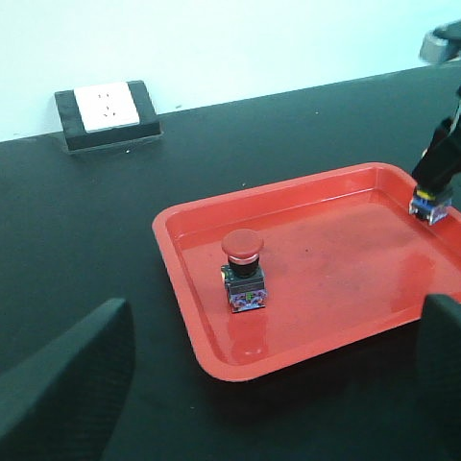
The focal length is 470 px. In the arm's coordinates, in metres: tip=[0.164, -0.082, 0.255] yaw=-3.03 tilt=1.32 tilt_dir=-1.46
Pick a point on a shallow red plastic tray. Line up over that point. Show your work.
Shallow red plastic tray: pixel (351, 264)
Where the gripper would land: below the picture
Gap right in the picture ~ 0.083 m
Gap up in the picture ~ 0.303 m
Picture right, in the arm's axes = (cos(yaw), sin(yaw)) = (cos(-3.03), sin(-3.03)) = (-0.994, -0.111)
Picture up, in the arm's axes = (-sin(yaw), cos(yaw)) = (0.111, -0.994)
Move = gap right * picture right + gap up * picture up = 0.083 * (-0.994, -0.111) + 0.303 * (0.111, -0.994) = (-0.049, -0.310) m
Target = tip + move = (0.164, -0.082) + (-0.049, -0.310) = (0.115, -0.392) m
Length of the move = sqrt((-0.049)**2 + (-0.310)**2) = 0.314 m
Already lined up (within 0.02 m)? 0.314 >= 0.02, so no
